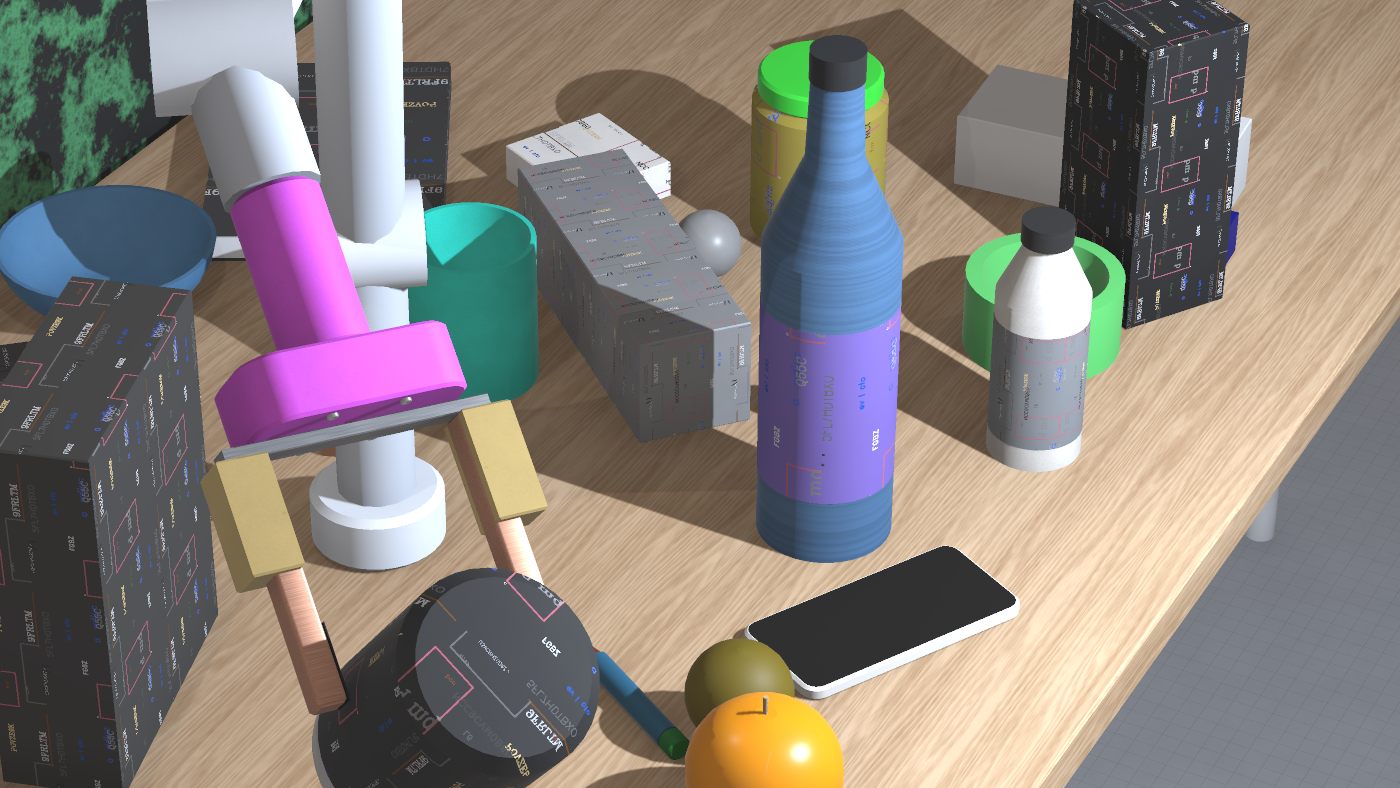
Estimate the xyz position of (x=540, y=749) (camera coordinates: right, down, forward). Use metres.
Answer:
(-0.063, 0.141, 1.475)

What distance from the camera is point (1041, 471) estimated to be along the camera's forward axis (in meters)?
2.122

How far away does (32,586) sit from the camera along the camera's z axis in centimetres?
181.1

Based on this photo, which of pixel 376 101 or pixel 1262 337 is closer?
pixel 376 101

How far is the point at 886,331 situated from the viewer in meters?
1.980

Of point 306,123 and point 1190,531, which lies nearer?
point 1190,531

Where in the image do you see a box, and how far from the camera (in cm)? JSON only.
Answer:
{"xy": [1155, 144], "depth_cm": 218.0}

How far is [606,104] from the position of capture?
2472 millimetres

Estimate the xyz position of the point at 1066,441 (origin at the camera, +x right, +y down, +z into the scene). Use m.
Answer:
(0.209, 0.027, 2.117)

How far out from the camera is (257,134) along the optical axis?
1571 mm

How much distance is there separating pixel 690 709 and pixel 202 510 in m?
0.281

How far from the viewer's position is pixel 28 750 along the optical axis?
73.71 inches

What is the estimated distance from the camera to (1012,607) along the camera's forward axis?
2.003 metres

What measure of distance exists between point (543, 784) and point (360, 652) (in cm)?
37.0

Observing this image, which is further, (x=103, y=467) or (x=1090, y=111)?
(x=1090, y=111)

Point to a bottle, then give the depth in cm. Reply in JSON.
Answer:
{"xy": [829, 333], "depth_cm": 196.4}

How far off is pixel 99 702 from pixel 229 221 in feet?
1.744

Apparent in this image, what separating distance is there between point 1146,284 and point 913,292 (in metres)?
0.145

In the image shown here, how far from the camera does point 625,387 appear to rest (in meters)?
2.147
